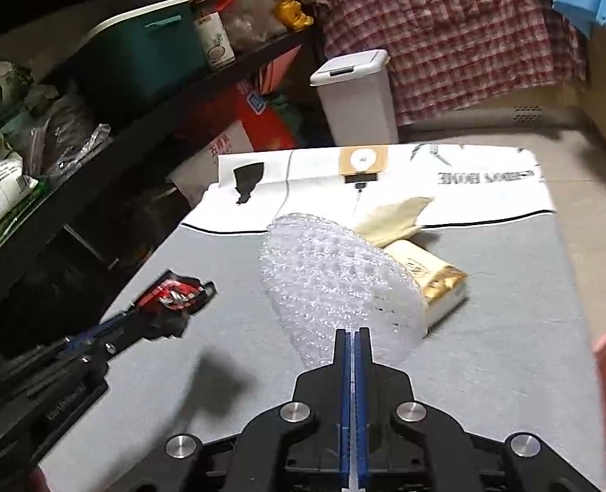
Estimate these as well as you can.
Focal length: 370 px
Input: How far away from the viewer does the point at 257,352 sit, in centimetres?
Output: 28.3 cm
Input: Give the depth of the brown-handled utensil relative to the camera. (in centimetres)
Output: I don't see a brown-handled utensil.
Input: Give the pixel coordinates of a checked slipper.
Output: There isn't a checked slipper in this view.
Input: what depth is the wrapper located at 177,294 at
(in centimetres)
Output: 21.9 cm
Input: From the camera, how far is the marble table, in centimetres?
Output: I can't find the marble table in this picture.
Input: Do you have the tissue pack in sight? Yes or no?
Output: yes
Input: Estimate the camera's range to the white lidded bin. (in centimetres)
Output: 92.3 cm
